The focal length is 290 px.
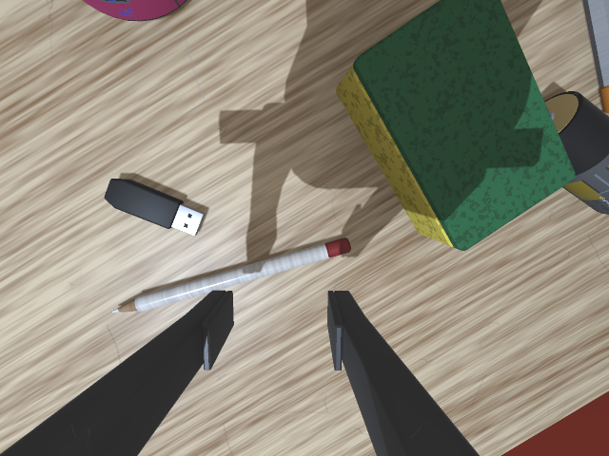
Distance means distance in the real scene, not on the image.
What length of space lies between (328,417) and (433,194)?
14.6cm

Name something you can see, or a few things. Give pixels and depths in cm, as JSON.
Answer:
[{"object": "pen", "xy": [237, 275], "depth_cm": 14.9}, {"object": "battery", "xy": [583, 146], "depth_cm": 12.9}, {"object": "sponge", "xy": [457, 122], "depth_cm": 11.4}, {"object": "USB stick", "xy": [153, 205], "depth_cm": 13.9}]

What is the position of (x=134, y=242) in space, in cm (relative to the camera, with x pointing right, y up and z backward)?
(-8.6, -0.7, -14.9)

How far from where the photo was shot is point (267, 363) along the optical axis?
167mm

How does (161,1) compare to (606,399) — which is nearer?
(161,1)

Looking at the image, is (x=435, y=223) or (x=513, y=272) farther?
(x=513, y=272)

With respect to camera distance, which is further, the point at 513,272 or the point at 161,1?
the point at 513,272

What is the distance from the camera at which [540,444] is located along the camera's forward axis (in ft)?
1.254

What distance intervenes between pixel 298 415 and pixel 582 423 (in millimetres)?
437

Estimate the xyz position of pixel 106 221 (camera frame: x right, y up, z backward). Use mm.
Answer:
(-98, 3, -146)

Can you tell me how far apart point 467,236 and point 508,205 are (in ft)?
0.069

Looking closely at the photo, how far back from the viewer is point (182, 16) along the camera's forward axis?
13.3 cm

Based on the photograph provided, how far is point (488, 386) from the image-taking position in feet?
0.606

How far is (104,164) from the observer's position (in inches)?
5.55

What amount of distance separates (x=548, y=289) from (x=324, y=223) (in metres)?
0.143

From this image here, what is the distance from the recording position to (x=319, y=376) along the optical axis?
17.2 centimetres

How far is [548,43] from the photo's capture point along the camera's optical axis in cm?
15.1

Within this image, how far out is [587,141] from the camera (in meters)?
0.128
